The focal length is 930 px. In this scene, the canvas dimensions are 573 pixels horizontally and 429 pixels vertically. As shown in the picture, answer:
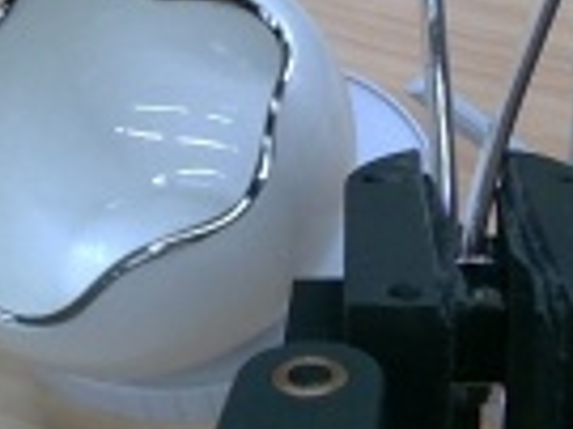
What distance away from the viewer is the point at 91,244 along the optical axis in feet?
1.08

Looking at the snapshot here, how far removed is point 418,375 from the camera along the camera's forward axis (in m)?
0.08

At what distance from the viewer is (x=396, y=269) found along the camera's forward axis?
0.269 ft

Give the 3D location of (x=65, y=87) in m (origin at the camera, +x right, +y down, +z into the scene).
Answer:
(-0.073, -0.043, 0.320)

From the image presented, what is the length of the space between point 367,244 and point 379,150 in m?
0.27

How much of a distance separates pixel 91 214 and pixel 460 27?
0.626ft

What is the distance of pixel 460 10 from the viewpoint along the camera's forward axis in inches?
16.76

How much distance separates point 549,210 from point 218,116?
0.759 feet

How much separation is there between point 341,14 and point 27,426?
9.24 inches

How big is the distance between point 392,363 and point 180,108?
25.1 cm

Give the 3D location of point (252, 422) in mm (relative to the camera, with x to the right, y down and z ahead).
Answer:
(-2, 15, 67)

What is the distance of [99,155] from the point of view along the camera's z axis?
329 millimetres

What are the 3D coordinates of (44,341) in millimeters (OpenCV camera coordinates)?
(-60, 32, 243)

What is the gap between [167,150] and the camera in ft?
1.06

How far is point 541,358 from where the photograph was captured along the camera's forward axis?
7.9 centimetres

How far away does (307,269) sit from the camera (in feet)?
0.85

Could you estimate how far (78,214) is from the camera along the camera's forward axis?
1.088 ft

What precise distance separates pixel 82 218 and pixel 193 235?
11.5 centimetres
